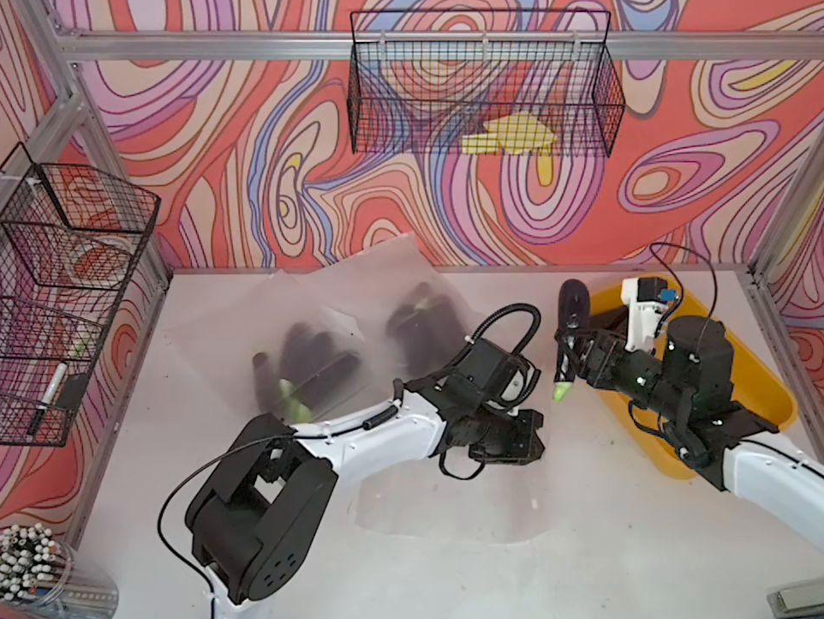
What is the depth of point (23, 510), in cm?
85.8
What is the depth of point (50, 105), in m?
0.916
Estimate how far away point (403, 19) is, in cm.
91.0
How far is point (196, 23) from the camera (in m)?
0.908
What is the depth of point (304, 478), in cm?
49.7
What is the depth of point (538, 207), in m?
1.165
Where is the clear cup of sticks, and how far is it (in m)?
(30, 567), 0.693 m
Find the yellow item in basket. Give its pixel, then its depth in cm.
(513, 133), 92.7 cm
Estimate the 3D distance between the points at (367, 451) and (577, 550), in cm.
46.1
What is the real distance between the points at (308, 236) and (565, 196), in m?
0.490
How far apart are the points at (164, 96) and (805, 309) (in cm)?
114.9
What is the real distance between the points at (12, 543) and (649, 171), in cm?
107.9
